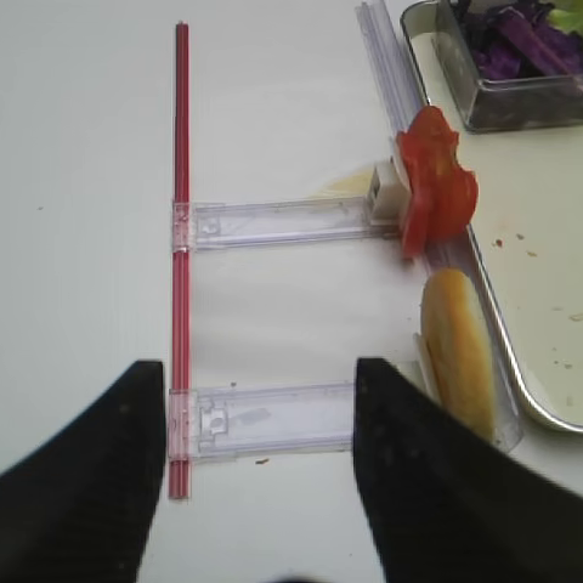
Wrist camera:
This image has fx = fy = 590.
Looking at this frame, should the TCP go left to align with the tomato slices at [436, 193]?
No.
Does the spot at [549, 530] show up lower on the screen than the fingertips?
Yes.
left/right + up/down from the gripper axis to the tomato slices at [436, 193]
4 in to the right, 1 in down.
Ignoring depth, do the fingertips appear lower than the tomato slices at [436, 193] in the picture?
Yes.
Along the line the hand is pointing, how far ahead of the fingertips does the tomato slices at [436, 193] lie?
10 in.
